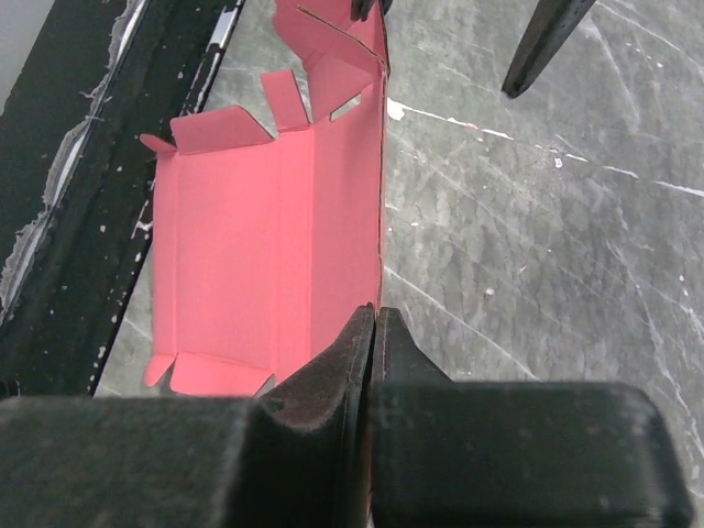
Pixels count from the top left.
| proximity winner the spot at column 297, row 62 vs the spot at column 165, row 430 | spot at column 165, row 430 |
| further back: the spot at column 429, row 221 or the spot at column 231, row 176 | spot at column 429, row 221 |
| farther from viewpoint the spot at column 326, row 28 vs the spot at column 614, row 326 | spot at column 614, row 326 |
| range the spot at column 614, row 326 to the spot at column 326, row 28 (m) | 0.271 |
